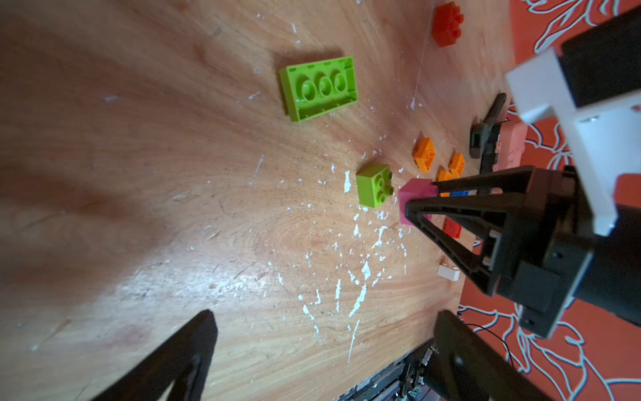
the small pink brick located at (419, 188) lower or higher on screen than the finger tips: higher
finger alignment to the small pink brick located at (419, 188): 0.085m to the right; 0.002m up
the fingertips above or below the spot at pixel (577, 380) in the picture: above
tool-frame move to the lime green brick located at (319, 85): 0.003m to the left; 0.080m up; 0.111m forward
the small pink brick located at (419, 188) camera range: 0.199m
